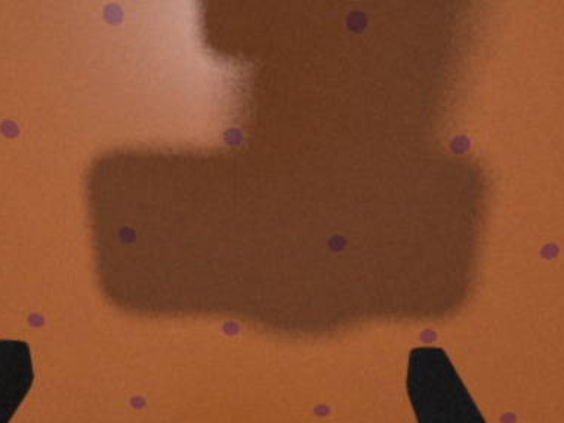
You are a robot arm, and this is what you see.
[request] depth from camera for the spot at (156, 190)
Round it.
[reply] 17 cm.
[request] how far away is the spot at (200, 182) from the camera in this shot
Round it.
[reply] 17 cm.
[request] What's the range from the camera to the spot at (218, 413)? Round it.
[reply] 20 cm.
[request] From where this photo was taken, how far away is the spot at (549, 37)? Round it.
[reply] 15 cm.
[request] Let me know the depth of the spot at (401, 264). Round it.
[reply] 18 cm.
